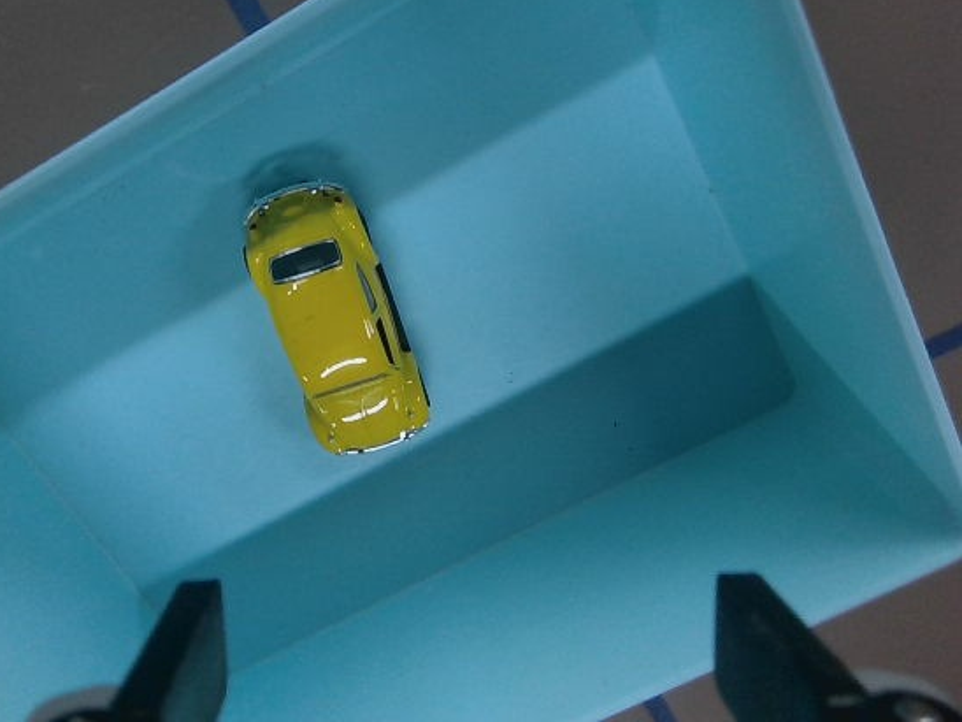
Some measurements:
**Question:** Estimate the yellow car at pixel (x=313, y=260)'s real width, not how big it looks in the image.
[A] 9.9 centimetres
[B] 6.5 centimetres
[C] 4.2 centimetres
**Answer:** [C] 4.2 centimetres

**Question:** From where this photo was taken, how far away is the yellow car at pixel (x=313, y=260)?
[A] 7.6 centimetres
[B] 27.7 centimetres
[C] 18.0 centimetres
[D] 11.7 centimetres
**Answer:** [B] 27.7 centimetres

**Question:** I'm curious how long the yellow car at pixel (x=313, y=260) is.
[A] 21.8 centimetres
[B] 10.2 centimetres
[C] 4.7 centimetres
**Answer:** [B] 10.2 centimetres

